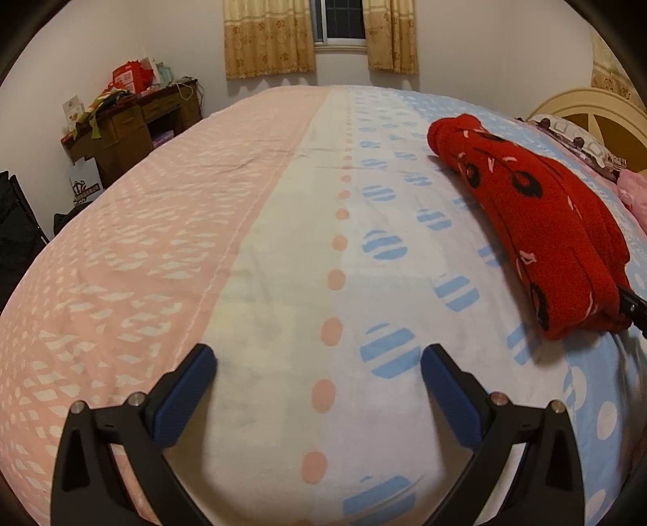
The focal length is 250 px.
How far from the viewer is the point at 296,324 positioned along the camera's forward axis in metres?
0.12

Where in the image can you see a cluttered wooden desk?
(125,121)

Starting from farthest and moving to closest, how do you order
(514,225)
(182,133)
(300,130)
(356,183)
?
(182,133) → (300,130) → (356,183) → (514,225)

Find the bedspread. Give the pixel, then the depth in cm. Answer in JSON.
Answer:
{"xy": [250, 251], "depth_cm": 15.6}

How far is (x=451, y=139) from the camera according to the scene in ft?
0.69

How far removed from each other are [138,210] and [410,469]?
292 millimetres

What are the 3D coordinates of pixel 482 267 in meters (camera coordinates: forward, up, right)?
(0.144, 0.006, 0.115)

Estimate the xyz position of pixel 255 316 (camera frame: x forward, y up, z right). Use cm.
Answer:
(12.4, -2.0, -3.1)

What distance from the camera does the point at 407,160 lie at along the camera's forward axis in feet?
0.86

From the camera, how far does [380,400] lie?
0.10 m

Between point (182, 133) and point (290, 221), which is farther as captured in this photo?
point (182, 133)

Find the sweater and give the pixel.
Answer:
(538,218)

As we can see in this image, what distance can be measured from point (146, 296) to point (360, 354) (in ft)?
0.41

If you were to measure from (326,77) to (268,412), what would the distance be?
2238 mm

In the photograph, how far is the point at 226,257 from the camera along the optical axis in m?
0.15

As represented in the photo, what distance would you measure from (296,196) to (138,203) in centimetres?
17.5

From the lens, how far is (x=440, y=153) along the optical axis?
9.54 inches

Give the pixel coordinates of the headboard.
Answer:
(598, 117)

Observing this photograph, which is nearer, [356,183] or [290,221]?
[290,221]

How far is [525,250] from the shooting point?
0.11 metres

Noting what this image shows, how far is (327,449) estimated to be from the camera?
0.08 meters
